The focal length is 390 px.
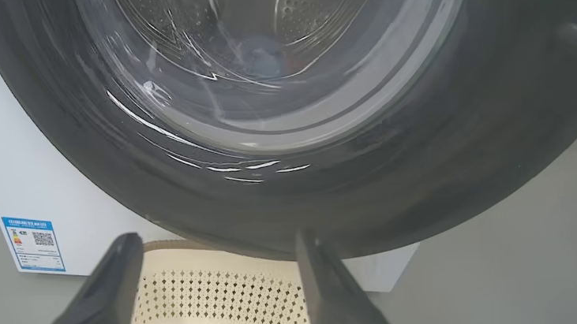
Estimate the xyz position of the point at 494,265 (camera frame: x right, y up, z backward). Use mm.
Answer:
(371, -190, -751)

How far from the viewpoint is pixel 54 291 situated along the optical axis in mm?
514

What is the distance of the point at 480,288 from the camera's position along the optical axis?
0.69 metres

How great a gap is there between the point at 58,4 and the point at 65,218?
0.27 meters

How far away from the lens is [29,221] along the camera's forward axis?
0.45 m

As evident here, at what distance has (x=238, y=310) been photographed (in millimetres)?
524

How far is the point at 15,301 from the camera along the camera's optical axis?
0.48 metres

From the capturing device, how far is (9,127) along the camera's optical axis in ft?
1.22

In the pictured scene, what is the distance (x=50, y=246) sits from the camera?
480 millimetres

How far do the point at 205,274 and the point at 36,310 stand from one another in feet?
0.81

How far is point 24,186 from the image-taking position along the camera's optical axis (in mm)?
418

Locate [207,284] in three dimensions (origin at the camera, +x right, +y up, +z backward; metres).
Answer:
(-0.106, -0.165, -0.499)

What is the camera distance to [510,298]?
2.254 ft

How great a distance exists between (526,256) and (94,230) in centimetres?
77.7

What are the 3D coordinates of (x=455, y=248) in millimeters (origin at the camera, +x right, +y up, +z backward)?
(309, -165, -770)
